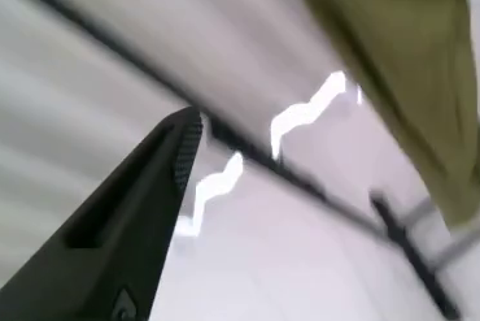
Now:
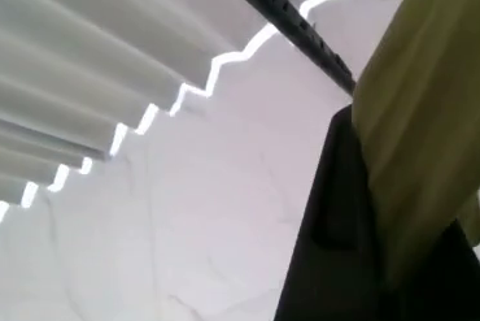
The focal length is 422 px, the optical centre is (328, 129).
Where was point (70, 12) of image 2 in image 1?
[57, 173]
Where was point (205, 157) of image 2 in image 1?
[200, 293]
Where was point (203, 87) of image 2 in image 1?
[190, 222]
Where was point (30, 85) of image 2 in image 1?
[17, 250]
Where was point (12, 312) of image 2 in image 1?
out of view
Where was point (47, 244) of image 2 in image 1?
out of view
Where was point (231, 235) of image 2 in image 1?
out of view
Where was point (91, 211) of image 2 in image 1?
out of view
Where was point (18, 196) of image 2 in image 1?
out of view
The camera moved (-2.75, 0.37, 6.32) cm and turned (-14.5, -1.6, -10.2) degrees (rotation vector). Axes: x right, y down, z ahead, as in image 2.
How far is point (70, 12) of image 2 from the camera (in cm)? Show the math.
Match in image 1: (57, 173)
Lens distortion: small
Without the rotation = (57, 173) rotated by (14.5, 1.6, 10.2) degrees = (74, 18)
Disparity in y = 18 − 12 = 6 px, too small to triangulate
Depth by eye ≈ 112.0 cm
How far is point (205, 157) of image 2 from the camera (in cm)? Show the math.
Match in image 1: (200, 293)
Lens distortion: small
Without the rotation = (200, 293) rotated by (14.5, 1.6, 10.2) degrees = (203, 156)
Disparity in x = 203 − 205 = -2 px, too small to triangulate
Depth by eye ≈ 141.8 cm
